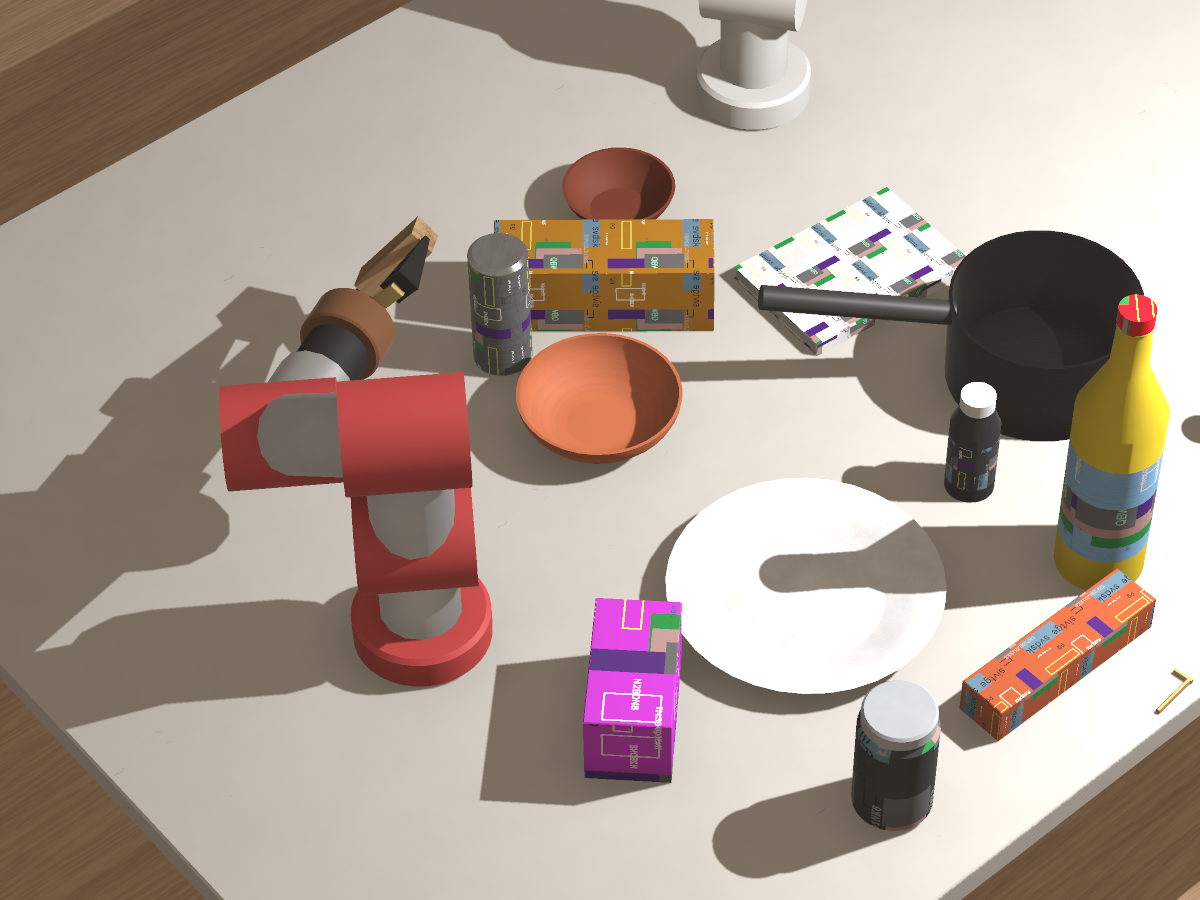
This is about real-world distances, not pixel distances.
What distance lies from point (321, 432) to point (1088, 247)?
75.6 centimetres

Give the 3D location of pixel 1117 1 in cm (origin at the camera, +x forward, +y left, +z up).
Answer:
(319.3, -51.6, 44.7)

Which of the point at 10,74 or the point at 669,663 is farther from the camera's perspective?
the point at 10,74

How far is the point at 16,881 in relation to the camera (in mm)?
3356

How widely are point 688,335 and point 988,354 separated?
294mm

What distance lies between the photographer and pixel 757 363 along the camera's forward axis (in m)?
2.87

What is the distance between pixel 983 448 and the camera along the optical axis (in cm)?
270.1

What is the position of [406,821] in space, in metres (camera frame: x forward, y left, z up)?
(2.536, 0.153, -0.294)

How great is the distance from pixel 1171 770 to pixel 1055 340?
73.9 centimetres

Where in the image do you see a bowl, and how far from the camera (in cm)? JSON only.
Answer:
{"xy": [599, 397], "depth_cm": 283.5}

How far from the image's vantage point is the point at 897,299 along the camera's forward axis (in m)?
2.77

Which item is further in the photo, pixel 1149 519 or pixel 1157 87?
pixel 1157 87

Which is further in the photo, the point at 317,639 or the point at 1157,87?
the point at 1157,87

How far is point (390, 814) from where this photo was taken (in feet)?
8.34

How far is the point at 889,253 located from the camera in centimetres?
293.6

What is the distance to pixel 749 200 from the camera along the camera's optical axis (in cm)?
300.8

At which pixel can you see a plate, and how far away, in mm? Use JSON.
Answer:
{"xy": [806, 585], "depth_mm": 2687}

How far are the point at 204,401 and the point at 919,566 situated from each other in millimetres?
655

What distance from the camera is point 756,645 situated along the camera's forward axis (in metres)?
2.65
